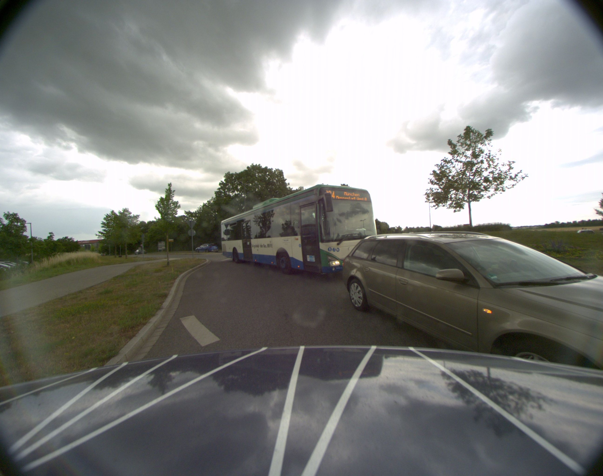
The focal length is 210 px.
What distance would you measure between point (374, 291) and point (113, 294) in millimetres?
7589

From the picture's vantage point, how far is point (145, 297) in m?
6.11

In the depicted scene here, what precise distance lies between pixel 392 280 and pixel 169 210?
13854 mm

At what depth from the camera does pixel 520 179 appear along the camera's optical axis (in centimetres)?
1289

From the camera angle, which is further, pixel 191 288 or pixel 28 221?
pixel 28 221

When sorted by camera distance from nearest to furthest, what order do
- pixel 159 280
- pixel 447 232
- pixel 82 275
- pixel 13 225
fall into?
pixel 159 280 → pixel 82 275 → pixel 447 232 → pixel 13 225

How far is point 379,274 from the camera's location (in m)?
3.33

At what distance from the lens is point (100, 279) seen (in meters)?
10.0

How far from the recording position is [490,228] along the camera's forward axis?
45.2ft

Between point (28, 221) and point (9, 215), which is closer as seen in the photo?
point (9, 215)

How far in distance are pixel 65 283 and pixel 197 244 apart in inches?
1657

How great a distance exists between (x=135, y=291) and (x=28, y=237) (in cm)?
2454

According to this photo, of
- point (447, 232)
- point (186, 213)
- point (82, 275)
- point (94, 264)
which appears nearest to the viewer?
point (82, 275)

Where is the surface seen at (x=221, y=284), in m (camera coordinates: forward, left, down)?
(7.92, 3.02, 1.64)

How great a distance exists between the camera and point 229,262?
622 inches

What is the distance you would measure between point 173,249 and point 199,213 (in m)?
12.9

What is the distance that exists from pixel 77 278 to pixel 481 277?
54.0 feet

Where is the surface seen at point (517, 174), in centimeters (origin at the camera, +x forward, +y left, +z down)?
(1327, -1345, -413)

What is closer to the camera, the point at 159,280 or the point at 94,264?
the point at 159,280

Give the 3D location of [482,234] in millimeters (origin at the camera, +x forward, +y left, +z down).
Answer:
(12952, -11013, -358)

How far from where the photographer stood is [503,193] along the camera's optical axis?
15.1 metres

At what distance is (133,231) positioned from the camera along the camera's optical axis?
2521cm

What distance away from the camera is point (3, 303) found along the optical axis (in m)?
6.39
